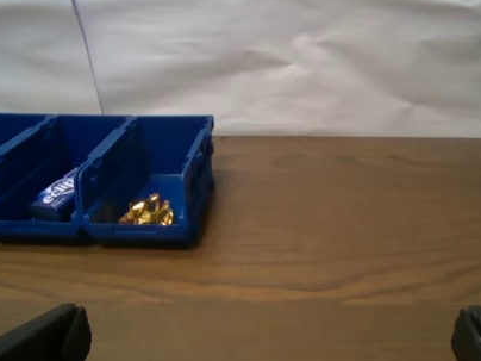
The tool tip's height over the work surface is 17 cm.
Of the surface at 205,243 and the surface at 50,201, the surface at 50,201 is higher.
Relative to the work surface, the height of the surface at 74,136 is 6 cm.
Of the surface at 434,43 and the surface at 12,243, the surface at 12,243 is lower.
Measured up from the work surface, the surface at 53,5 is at 20 cm.
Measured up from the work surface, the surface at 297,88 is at 8 cm.
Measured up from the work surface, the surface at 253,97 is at 7 cm.
